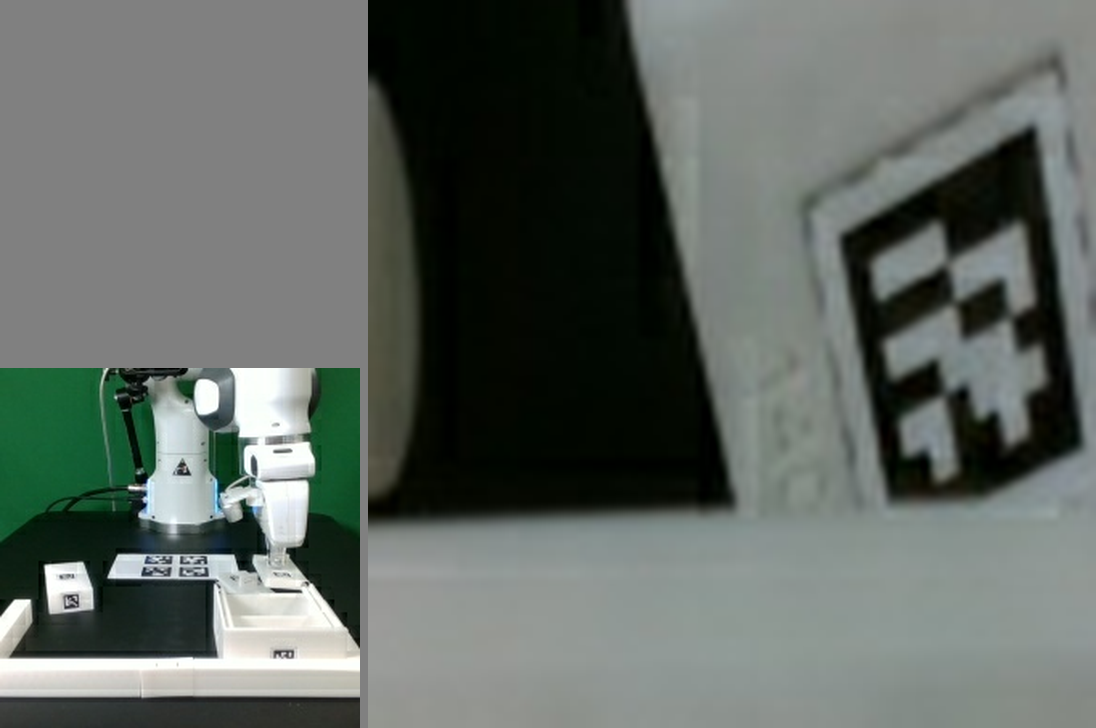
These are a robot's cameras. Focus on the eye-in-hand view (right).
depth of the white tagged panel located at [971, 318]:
12cm
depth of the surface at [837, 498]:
12cm
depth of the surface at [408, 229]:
11cm
